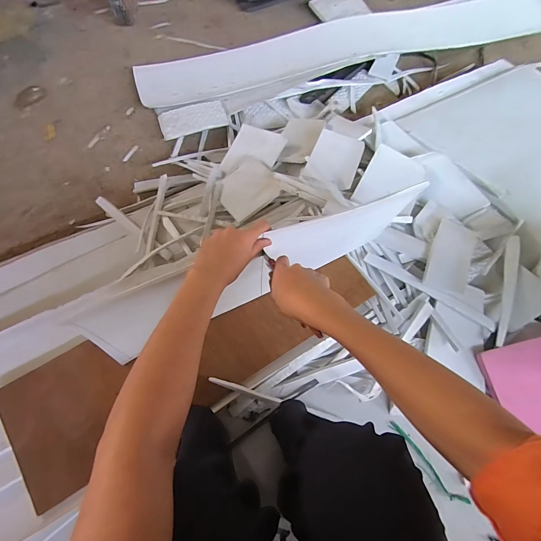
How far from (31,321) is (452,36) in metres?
1.445

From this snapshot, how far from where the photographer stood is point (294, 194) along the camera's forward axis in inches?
27.93

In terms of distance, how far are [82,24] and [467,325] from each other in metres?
1.430

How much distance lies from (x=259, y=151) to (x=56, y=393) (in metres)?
0.673

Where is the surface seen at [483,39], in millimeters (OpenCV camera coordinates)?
(663, -719, 1125)

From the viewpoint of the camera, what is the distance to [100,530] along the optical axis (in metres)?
0.164

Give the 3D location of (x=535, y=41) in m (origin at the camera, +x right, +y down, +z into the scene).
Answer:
(0.865, -0.746, 1.189)

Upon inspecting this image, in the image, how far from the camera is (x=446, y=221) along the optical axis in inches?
28.09

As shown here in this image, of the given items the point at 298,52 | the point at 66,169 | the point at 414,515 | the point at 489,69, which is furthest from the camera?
the point at 298,52

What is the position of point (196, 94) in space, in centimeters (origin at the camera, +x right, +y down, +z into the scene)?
(-22.4, -51.5, 97.9)

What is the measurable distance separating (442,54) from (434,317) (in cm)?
94.8

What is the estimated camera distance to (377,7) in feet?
3.841

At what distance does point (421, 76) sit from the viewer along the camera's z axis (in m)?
1.093

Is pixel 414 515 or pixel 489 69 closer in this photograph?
pixel 414 515

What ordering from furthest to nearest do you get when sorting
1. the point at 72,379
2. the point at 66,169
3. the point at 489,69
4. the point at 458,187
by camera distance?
the point at 489,69 → the point at 66,169 → the point at 458,187 → the point at 72,379

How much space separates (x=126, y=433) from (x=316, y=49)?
121.7 cm

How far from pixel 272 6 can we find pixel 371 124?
0.684 meters

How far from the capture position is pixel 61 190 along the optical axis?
83.0 cm

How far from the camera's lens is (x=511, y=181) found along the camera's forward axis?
3.068 ft

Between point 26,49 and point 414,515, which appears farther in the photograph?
point 26,49

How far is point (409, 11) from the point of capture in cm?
115.3

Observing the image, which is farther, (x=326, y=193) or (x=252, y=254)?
(x=326, y=193)

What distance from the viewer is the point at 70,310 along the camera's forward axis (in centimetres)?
57.9
